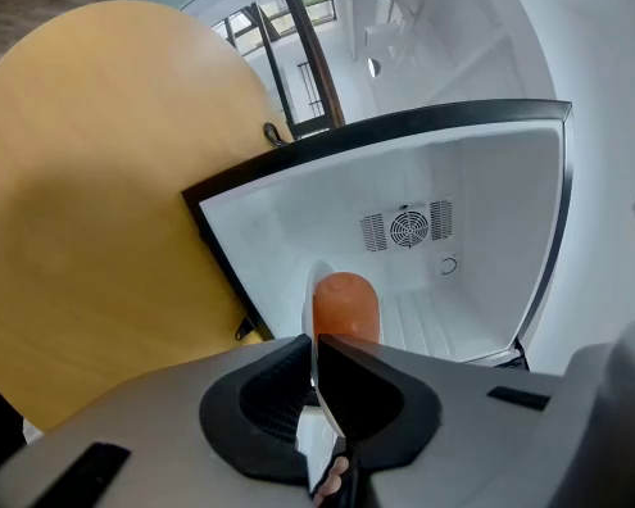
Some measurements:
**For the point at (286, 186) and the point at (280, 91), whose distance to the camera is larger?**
The point at (280, 91)

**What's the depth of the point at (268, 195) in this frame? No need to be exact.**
347 millimeters

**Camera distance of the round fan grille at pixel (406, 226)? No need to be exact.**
389 millimeters

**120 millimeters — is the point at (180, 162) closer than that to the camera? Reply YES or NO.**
NO

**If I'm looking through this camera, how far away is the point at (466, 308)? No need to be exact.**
365 millimeters

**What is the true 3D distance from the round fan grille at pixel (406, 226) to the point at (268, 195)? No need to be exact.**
289 millimeters

